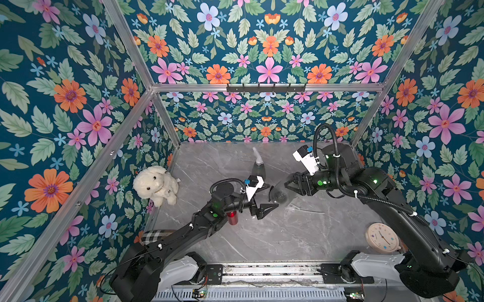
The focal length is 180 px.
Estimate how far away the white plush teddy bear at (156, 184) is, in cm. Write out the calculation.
Edges: (137, 172), (176, 197)
True size ≈ 21.7 cm
Size in the image = √((176 − 137)² + (197 − 172)²) = 46 px
Distance from the camera = focal length × true size ÷ size in the image = 180 × 21.7 ÷ 46 = 84.9 cm
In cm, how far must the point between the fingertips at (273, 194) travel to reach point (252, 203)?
10.8
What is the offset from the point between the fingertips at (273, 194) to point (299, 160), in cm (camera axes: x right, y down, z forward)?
7.0, -12.9, -12.2
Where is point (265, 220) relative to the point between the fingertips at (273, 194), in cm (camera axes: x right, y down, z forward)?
-2.0, 16.5, 20.6
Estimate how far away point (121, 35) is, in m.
0.756
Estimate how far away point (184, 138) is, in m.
1.250
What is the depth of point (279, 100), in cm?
103.3
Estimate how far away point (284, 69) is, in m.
0.893
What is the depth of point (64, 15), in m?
0.547
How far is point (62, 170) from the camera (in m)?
0.542
